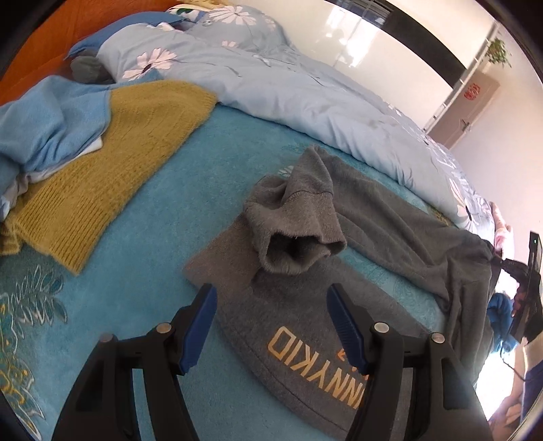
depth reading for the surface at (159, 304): 150mm.
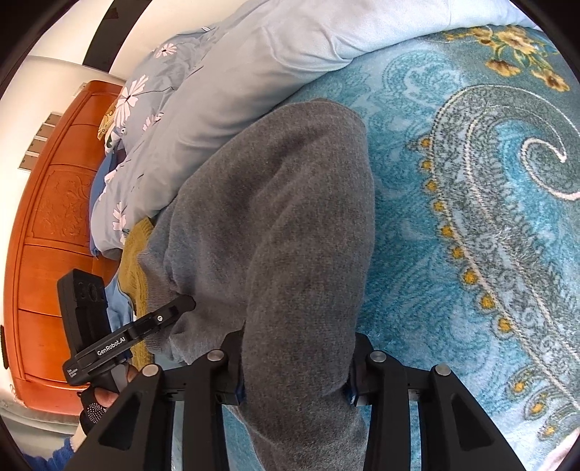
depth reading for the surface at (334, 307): 80mm.
